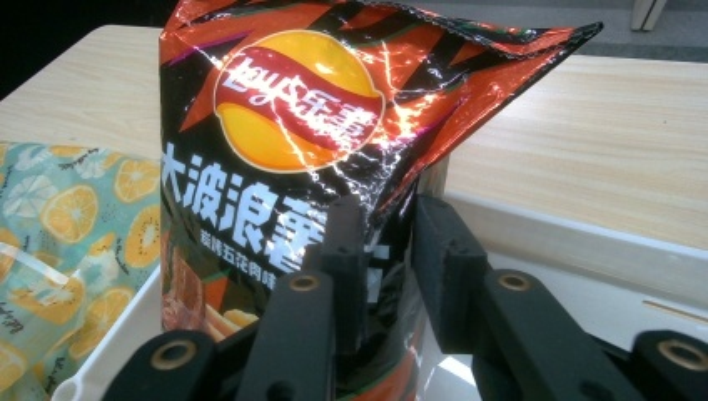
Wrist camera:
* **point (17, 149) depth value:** 0.346 m
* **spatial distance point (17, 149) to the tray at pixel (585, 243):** 0.476 m
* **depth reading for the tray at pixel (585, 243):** 0.191 m
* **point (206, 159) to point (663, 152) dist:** 0.290 m
